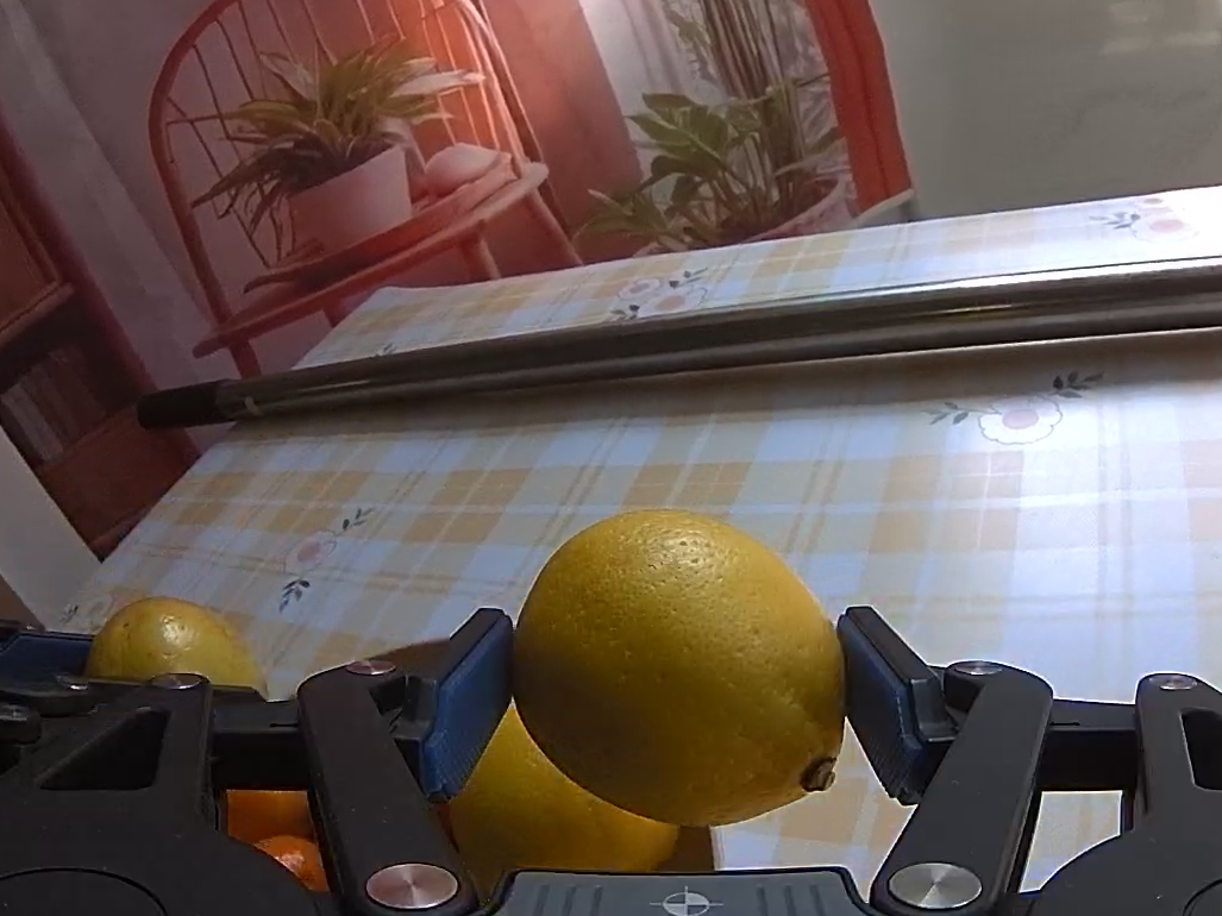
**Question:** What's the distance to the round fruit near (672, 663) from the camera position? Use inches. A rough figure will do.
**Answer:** roughly 5 inches

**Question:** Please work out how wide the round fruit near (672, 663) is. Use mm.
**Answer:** roughly 48 millimeters

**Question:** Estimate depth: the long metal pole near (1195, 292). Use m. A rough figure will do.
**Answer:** roughly 0.30 meters

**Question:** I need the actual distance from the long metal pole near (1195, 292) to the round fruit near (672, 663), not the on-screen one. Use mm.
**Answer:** roughly 284 millimeters

